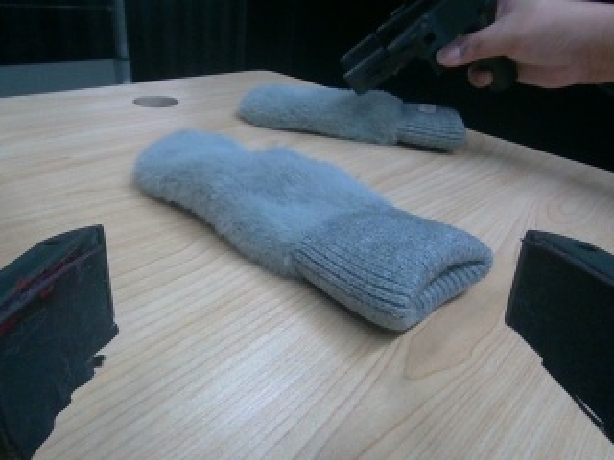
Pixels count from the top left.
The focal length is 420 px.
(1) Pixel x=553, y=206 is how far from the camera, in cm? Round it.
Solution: 34 cm
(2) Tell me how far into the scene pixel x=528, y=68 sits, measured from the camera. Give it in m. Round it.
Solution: 0.36 m
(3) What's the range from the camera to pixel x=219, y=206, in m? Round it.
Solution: 0.23 m
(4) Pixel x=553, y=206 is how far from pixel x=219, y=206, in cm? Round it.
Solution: 26 cm
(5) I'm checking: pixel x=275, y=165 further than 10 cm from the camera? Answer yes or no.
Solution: yes
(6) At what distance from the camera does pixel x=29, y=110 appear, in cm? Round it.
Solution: 39 cm
